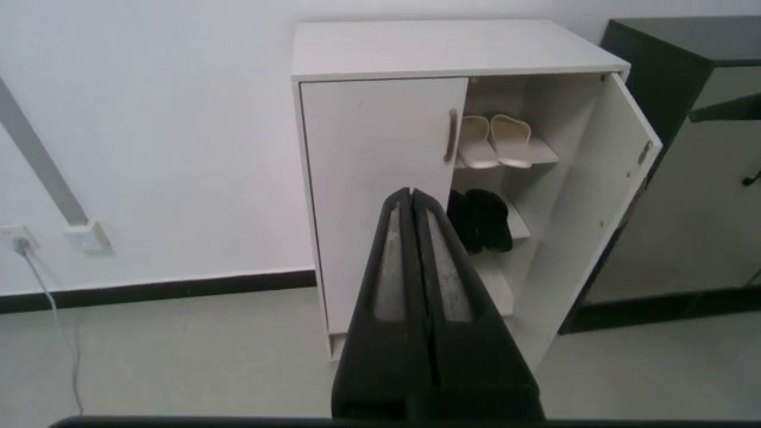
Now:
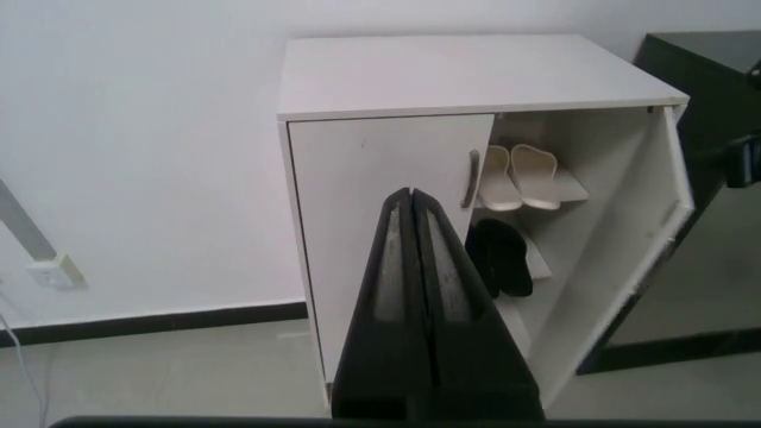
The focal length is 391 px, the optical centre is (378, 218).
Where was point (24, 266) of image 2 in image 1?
[60, 230]
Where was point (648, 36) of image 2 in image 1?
[611, 21]
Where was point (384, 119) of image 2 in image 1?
[378, 80]
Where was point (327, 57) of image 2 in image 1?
[331, 36]
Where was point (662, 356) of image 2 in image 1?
[637, 316]
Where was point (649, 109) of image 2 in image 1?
[602, 78]
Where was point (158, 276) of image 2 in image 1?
[178, 243]
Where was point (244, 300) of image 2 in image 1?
[255, 267]
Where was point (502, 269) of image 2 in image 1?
[486, 229]
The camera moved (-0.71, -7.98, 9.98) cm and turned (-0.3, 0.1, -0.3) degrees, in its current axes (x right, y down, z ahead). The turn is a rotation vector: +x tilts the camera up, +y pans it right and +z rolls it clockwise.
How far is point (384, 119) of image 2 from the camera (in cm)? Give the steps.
Same point in image 1: (378, 80)
Lens distortion: small
Without the rotation = (378, 80) rotated by (0.3, -0.1, 0.3) degrees = (378, 78)
Parallax in y = 78 - 119 = -41 px
Pixels from centre = 78 - 218 = -140 px
Depth = (focal length * move down - pixels from centre * move ahead) / parallax = (391 * (-7.98) - (-140) * 9.98) / (-41) = (-3120.18 - (-1397.2)) / (-41) = -1722.98 / (-41) = 42.0 cm
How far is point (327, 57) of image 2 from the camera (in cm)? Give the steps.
Same point in image 1: (331, 36)
Lens distortion: small
Without the rotation = (331, 36) rotated by (0.3, -0.1, 0.3) degrees = (331, 33)
Parallax in y = 33 - 57 = -24 px
Pixels from centre = 33 - 218 = -185 px
Depth = (focal length * move down - pixels from centre * move ahead) / parallax = (391 * (-7.98) - (-185) * 9.98) / (-24) = (-3120.18 - (-1846.3)) / (-24) = -1273.88 / (-24) = 53.1 cm
